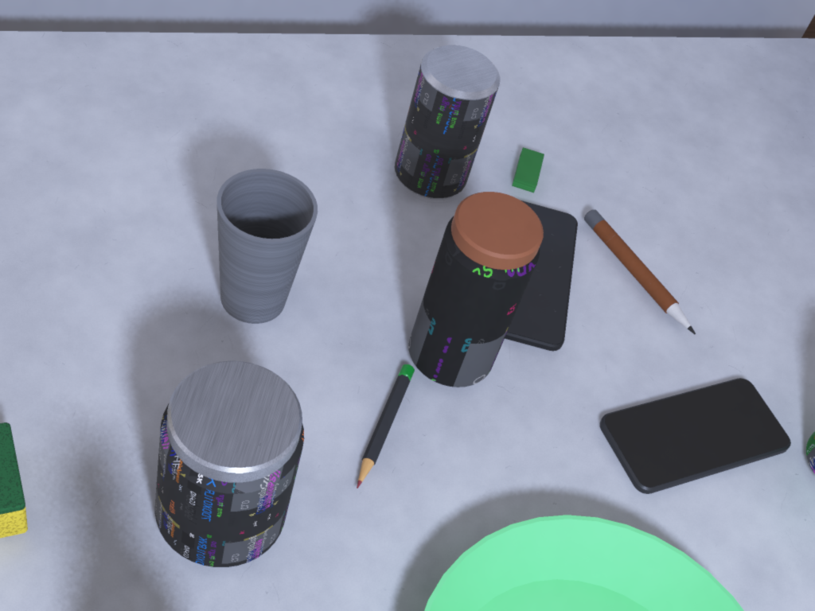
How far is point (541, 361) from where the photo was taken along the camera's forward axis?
93.2 cm

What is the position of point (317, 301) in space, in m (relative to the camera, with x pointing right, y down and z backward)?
(-0.071, -0.003, -0.925)

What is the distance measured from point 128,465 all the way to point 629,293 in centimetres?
44.3

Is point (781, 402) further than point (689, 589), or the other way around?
point (781, 402)

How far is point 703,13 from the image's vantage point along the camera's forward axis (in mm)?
1362

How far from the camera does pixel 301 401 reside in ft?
2.83

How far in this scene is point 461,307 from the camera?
823 millimetres

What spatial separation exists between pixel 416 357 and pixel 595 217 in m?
0.24

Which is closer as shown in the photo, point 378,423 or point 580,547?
point 580,547

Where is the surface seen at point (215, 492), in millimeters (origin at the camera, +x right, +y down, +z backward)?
(-113, 110, -689)

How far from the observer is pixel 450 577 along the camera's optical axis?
29.41 inches

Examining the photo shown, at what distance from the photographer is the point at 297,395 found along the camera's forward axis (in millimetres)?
865

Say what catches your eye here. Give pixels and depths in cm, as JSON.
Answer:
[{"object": "marker", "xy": [637, 267], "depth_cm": 100.3}, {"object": "block", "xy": [528, 169], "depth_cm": 105.6}]

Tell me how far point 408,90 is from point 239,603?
543 millimetres

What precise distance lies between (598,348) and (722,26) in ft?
1.99

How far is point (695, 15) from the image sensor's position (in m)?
1.36

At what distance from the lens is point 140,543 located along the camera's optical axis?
2.514 feet
